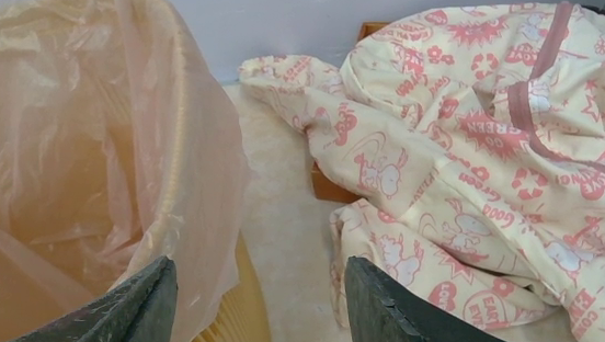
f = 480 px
The camera sees the spot at [61, 255] at a depth of 378 millimeters.
The distance between the lens and the spot at [440, 230] is 411 millimeters.
Measured from the camera, the spot at [595, 243] is 395 millimeters away.
The z-distance from the camera to the spot at [286, 221] is 518 millimeters.
The camera sees the spot at [600, 20] at a depth of 523 millimeters.
